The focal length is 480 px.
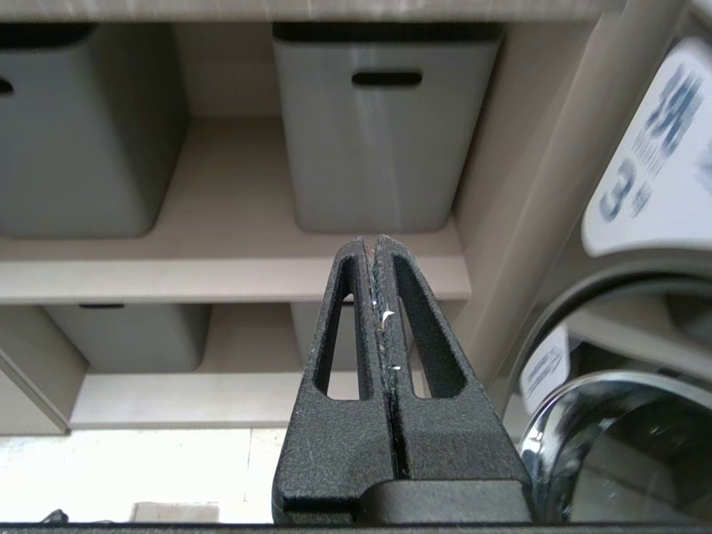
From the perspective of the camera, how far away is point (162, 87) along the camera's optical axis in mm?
732

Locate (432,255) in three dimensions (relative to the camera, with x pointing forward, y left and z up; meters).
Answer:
(0.707, -0.110, 0.018)

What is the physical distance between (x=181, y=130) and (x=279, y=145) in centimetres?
17.9

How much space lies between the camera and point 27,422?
2.833 feet

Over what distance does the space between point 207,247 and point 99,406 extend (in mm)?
491

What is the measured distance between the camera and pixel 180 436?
0.94m

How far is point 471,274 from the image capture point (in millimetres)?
669

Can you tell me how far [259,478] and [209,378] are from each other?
230 millimetres

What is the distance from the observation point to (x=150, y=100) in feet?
2.25

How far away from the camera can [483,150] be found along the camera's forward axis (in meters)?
0.60

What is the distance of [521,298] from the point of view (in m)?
0.59

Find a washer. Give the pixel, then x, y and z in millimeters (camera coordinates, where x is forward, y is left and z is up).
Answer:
(678, 333), at (304, -200, -41)

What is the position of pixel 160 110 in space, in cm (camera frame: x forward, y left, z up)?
(72.5, 30.3, 24.4)

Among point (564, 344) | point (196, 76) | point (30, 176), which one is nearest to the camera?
point (564, 344)

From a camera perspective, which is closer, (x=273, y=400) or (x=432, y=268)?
(x=432, y=268)

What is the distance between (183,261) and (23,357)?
1.141ft

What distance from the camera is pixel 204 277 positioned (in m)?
0.66

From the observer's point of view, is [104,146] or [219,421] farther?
[219,421]
